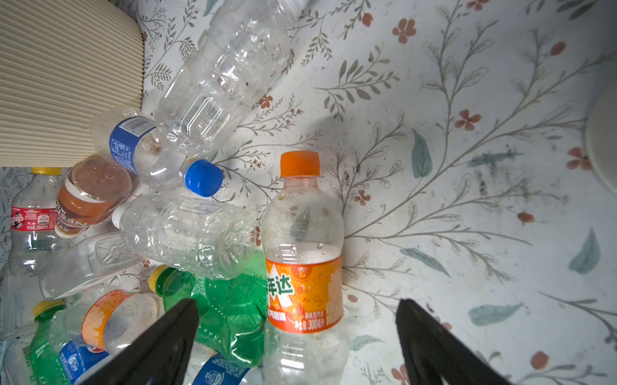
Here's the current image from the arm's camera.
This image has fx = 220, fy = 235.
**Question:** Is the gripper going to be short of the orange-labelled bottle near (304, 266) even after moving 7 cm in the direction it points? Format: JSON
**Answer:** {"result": false}

